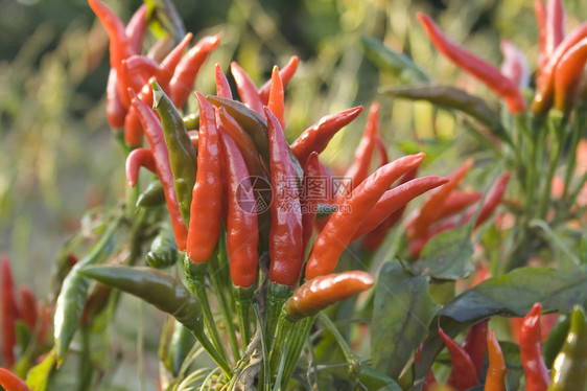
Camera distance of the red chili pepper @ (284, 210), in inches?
11.6 in
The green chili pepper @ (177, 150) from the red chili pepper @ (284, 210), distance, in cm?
4.2 cm
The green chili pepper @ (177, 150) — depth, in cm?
29.5 cm
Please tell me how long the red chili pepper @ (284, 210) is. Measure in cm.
6.0 cm
